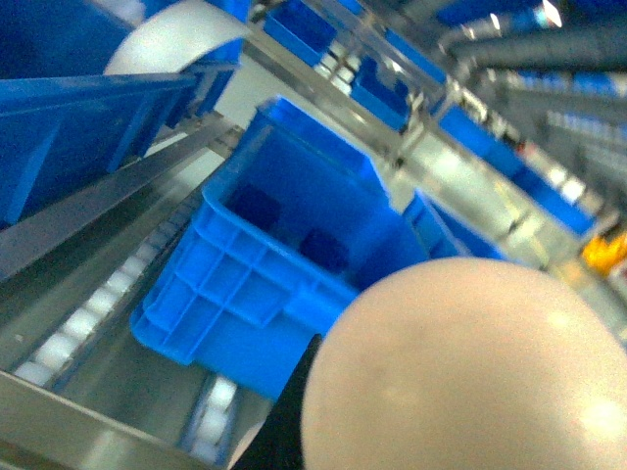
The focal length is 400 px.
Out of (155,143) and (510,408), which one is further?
(155,143)

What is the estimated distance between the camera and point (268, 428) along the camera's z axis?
0.287 ft

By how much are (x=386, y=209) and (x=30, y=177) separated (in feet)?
1.762

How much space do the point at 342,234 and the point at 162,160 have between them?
1.146 feet

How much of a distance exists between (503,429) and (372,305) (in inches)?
1.36

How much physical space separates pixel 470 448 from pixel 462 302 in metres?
0.027

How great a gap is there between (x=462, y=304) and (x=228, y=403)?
36.8cm

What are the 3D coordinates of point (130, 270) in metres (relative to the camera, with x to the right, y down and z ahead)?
(-0.225, 0.029, 0.460)

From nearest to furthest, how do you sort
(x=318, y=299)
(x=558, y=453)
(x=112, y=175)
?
(x=558, y=453), (x=318, y=299), (x=112, y=175)

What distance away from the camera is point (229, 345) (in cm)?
38.0

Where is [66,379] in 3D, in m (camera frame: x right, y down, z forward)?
(-0.219, 0.115, 0.333)

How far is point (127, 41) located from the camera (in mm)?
584

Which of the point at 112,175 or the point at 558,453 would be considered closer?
the point at 558,453

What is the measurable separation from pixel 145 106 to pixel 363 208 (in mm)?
396

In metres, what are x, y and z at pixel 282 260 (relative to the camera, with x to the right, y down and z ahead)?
(-0.033, 0.013, 0.328)

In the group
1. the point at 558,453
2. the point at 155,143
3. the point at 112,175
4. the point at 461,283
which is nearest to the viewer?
the point at 558,453

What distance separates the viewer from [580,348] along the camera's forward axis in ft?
0.237

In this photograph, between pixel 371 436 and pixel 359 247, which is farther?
pixel 359 247

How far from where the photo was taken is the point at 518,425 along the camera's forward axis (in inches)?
2.53

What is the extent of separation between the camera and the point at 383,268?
0.701 meters

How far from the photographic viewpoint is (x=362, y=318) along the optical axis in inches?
3.40

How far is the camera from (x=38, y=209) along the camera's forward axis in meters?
0.414

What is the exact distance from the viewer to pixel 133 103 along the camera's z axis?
499mm
